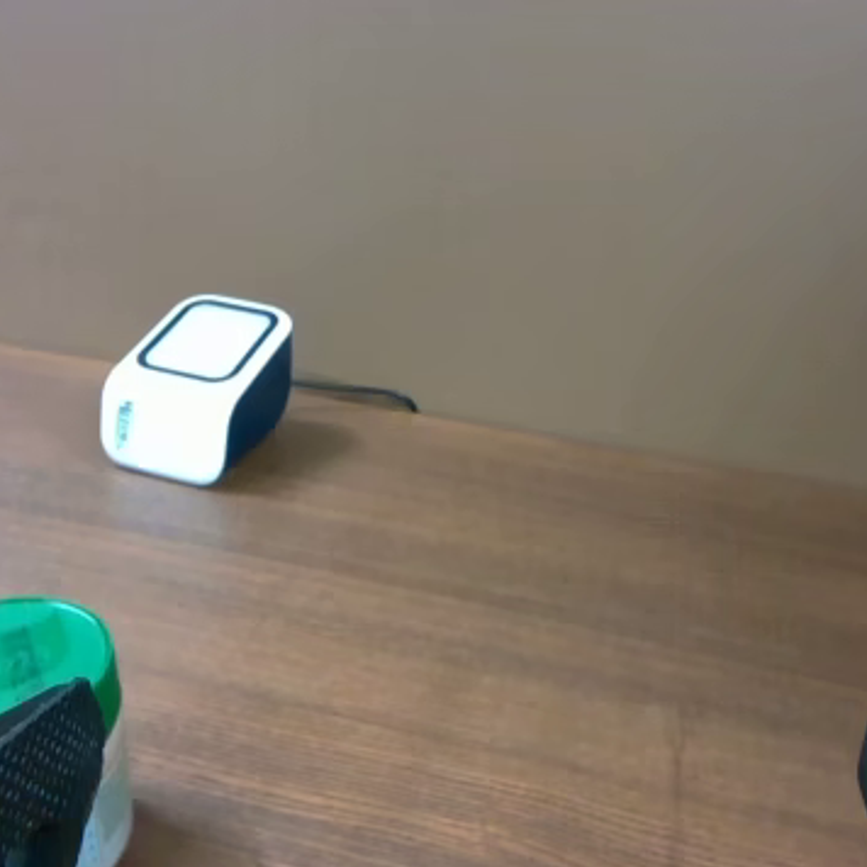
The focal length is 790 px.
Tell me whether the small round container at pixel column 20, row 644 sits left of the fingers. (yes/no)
Yes
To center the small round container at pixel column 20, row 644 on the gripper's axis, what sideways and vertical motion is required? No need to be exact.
Left by 6 in and down by 3 in
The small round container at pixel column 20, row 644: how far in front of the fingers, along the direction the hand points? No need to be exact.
5 in
